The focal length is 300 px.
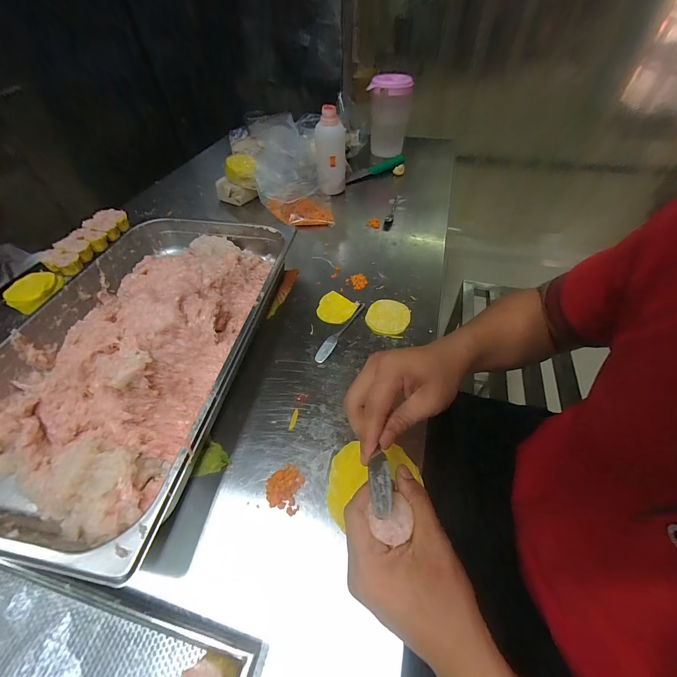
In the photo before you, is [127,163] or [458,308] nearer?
[458,308]

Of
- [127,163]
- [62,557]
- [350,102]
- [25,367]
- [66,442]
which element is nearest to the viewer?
[62,557]

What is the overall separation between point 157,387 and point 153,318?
8.6cm

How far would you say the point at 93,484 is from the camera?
0.325 metres

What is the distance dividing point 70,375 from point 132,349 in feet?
0.253

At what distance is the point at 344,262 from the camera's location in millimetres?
1040

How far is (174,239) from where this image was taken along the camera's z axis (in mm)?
612

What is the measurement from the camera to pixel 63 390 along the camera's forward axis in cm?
37.9

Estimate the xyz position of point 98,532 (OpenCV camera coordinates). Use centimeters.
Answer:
(-23.8, 19.3, 30.4)

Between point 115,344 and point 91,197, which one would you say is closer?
point 115,344

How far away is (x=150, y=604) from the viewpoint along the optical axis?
28.3 centimetres

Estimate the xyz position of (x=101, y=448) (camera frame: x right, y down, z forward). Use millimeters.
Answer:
(-267, 123, 343)

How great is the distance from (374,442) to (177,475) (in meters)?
0.192

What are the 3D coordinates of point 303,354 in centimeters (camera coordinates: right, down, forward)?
(-5.4, 2.4, 46.9)

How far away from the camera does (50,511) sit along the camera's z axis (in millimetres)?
325

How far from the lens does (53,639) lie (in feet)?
0.891

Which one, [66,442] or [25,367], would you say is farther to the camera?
[25,367]

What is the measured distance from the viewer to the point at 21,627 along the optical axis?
276mm

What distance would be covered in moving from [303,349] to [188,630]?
322 mm

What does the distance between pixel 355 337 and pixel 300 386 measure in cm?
12.0

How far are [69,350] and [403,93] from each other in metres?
0.973

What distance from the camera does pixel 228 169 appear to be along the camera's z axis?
0.706 meters

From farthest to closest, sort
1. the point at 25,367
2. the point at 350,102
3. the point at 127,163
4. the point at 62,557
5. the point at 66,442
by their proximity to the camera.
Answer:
1. the point at 127,163
2. the point at 350,102
3. the point at 25,367
4. the point at 66,442
5. the point at 62,557
